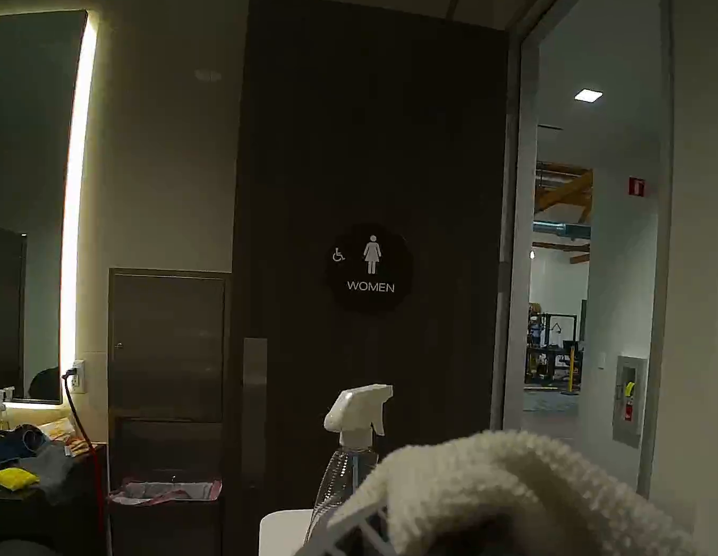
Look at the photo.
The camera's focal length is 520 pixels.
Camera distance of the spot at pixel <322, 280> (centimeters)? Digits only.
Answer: 173
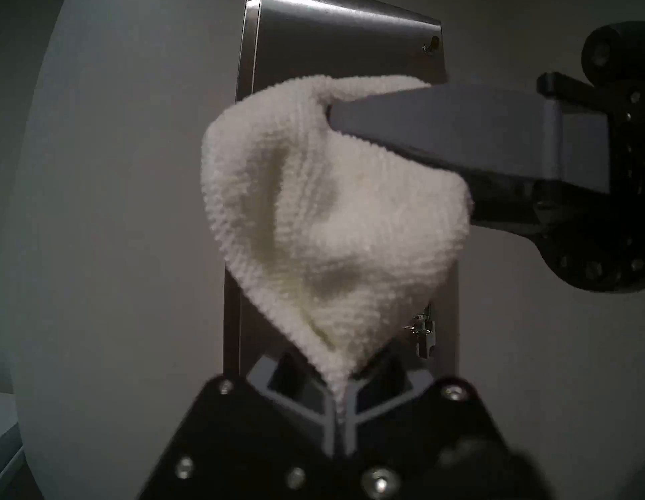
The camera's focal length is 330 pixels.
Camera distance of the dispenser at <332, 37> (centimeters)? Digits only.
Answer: 43
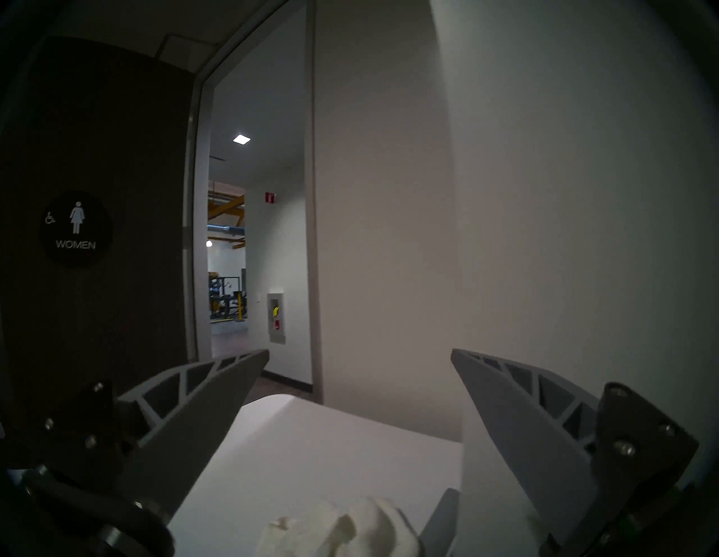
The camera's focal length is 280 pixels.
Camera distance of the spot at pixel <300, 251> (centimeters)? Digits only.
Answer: 301
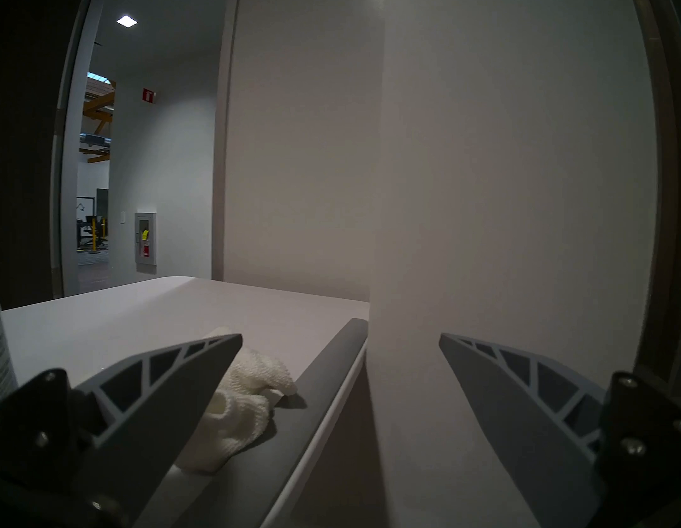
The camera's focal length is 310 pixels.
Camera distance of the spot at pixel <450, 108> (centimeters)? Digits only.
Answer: 30
